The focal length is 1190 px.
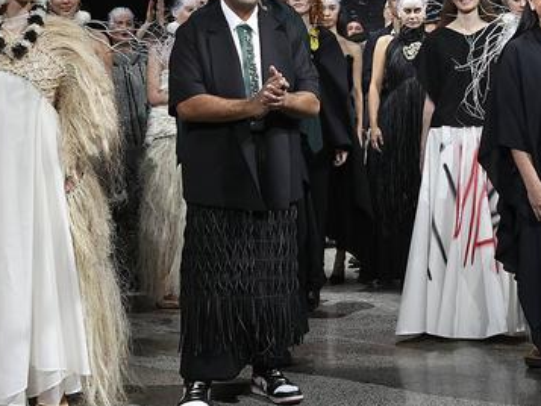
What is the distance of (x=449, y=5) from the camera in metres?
5.50

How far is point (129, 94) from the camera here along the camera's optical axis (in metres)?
6.75

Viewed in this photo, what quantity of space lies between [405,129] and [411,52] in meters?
0.47

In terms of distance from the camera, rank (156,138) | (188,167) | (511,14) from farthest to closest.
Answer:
(156,138) > (511,14) > (188,167)

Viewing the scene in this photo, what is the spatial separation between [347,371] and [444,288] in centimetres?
82

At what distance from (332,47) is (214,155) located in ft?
6.43

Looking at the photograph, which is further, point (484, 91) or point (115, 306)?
point (484, 91)

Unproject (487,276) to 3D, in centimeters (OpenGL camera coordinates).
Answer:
(96, -33, -525)

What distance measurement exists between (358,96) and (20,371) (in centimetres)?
375

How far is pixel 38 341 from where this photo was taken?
155 inches

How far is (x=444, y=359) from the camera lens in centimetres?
488

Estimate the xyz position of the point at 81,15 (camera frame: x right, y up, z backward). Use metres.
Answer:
(-0.75, 0.74, -4.76)

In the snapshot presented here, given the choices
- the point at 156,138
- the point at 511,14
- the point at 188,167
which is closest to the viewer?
the point at 188,167

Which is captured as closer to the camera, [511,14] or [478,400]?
[478,400]

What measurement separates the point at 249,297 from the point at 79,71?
3.10ft

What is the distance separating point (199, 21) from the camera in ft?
13.0

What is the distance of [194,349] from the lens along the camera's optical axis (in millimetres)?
3995

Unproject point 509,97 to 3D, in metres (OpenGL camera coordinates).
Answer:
(0.81, 0.36, -3.98)

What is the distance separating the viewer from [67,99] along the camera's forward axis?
13.3 ft

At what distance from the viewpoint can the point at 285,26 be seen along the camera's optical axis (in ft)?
13.7

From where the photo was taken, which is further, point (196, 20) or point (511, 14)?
point (511, 14)

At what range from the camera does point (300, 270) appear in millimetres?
4945

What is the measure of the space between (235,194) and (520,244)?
98cm
